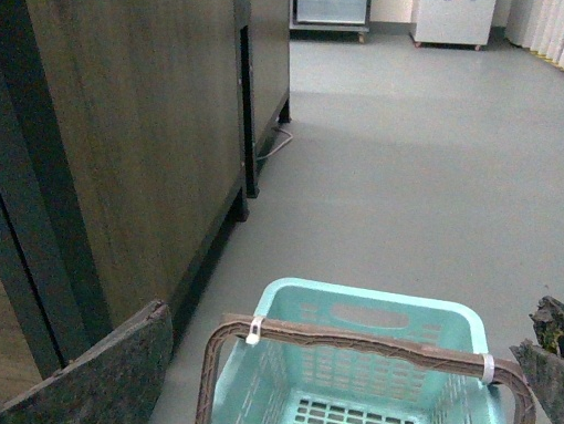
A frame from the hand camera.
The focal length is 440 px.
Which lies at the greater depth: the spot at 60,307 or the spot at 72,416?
the spot at 60,307
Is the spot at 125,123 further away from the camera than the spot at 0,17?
yes
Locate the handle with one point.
363,338
